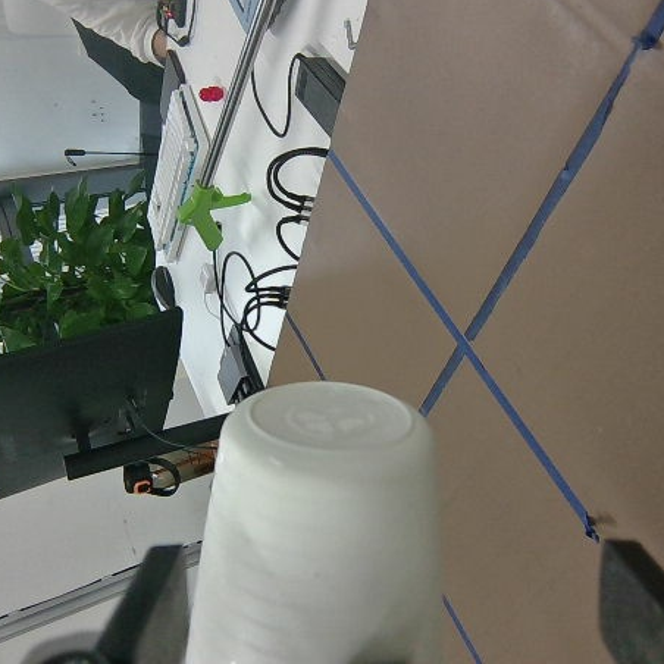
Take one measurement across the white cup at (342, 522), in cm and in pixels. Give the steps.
True span ≈ 6.0 cm
Endpoints: (206, 522), (437, 522)
Span in the image = 437 - 206 = 231 px
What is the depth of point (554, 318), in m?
0.438
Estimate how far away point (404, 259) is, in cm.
57.4
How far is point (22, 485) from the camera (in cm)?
120.0
